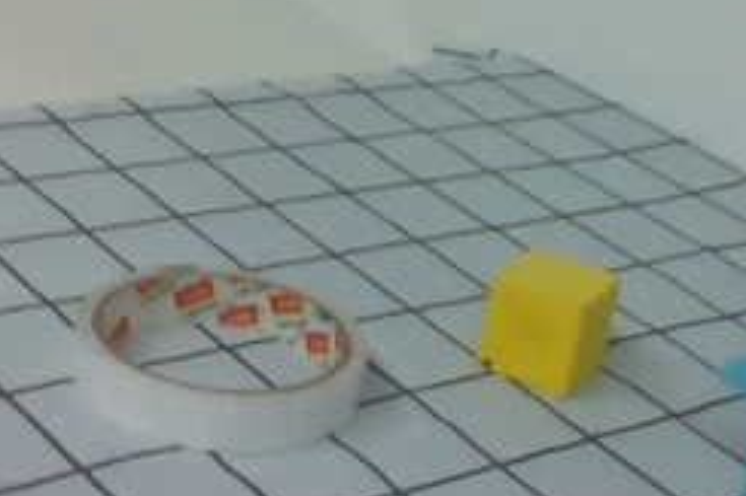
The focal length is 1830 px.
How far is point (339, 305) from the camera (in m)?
0.654
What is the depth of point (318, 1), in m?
1.086
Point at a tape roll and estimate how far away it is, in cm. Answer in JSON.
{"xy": [302, 345], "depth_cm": 61.1}
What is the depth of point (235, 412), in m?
0.546
